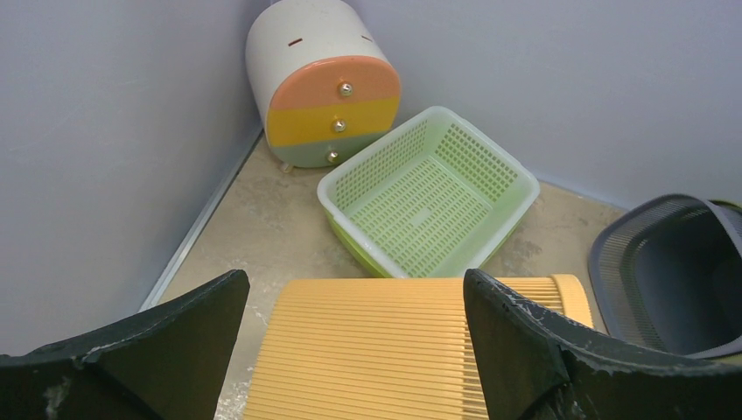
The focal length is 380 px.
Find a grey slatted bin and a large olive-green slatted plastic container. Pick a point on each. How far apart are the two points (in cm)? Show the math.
Grey slatted bin: at (666, 254), depth ≈ 72.3 cm
Large olive-green slatted plastic container: at (429, 197), depth ≈ 75.0 cm
Offset across the image ≈ 47.1 cm
Depth offset = 75.0 - 72.3 = 2.7 cm
Total distance = sqrt(offset across the image^2 + depth offset^2) = sqrt(47.1^2 + 2.7^2) = 47.2 cm
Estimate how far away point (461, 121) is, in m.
0.738
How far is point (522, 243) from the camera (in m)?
0.748
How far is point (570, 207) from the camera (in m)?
0.828
